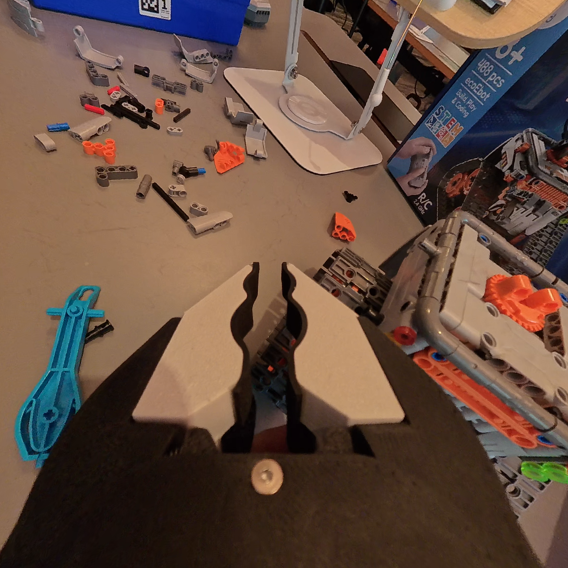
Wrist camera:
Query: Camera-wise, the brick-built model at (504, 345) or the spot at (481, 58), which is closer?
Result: The brick-built model at (504, 345)
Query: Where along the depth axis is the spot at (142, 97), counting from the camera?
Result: About 29 cm
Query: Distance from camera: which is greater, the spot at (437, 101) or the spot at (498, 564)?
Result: The spot at (437, 101)
